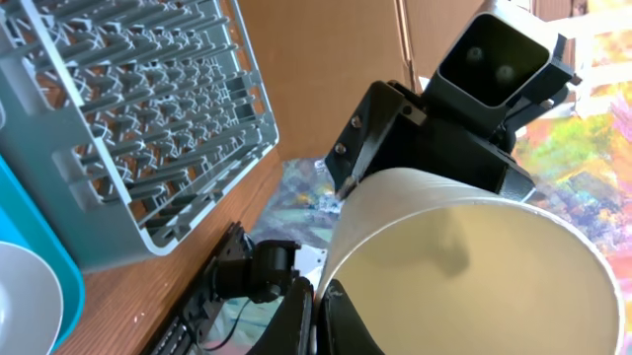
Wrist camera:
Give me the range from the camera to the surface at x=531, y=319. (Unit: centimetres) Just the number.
11.4
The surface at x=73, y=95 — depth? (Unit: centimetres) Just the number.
26.9
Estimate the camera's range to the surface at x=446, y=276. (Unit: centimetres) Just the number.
13.4
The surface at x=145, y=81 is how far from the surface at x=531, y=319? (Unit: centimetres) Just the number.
51.2
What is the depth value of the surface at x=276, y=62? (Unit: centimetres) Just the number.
90.2
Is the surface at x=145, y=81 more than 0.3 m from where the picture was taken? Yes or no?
Yes.
